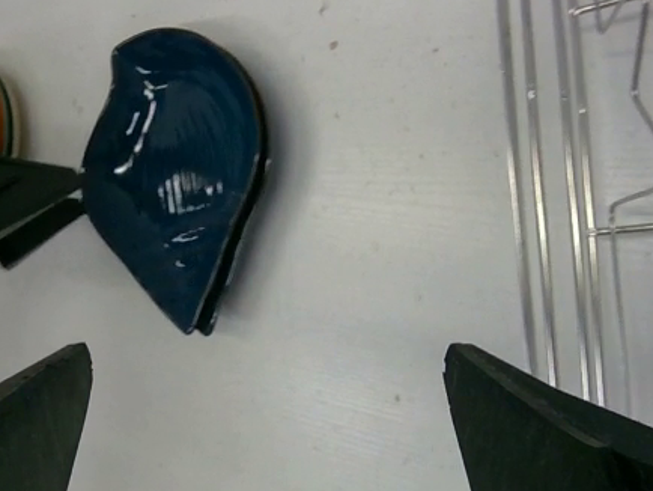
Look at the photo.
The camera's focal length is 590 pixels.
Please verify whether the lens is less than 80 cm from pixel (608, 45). Yes.
